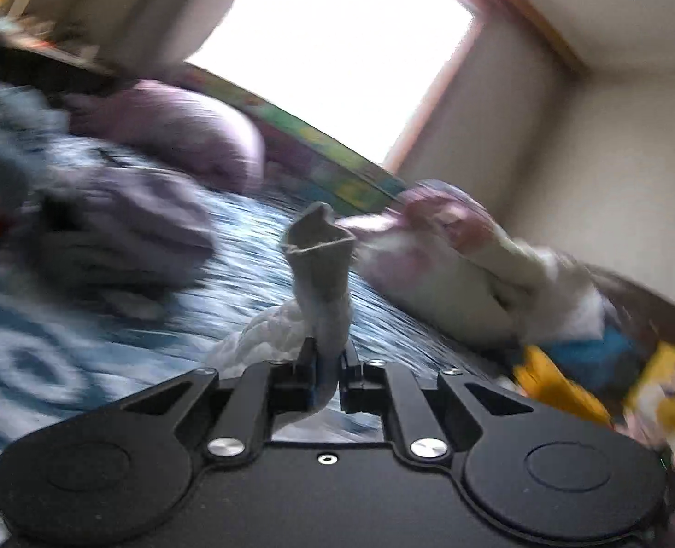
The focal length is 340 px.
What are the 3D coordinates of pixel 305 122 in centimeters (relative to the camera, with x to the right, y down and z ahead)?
(-15.6, -74.6, 156.9)

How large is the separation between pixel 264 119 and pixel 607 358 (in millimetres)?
1719

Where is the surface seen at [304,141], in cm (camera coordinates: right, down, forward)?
(-16.0, -65.6, 161.1)

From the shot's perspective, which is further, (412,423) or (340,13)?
(340,13)

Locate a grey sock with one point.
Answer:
(321, 274)

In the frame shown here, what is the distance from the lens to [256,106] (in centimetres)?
150.2

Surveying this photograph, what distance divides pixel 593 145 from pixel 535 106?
516 mm

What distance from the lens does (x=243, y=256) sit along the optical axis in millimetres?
655

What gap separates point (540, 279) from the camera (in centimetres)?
97.5

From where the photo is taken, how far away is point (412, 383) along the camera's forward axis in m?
0.09

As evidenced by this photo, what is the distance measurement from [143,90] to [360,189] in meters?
1.16

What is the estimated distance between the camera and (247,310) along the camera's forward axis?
1.502 feet

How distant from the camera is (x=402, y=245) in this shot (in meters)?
1.03

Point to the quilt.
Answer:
(26, 363)

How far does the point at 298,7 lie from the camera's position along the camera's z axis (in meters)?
1.38

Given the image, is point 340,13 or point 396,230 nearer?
point 396,230

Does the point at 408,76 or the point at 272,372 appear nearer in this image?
the point at 272,372

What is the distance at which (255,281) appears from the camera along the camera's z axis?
0.57 meters

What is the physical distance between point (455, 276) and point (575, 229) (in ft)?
3.44
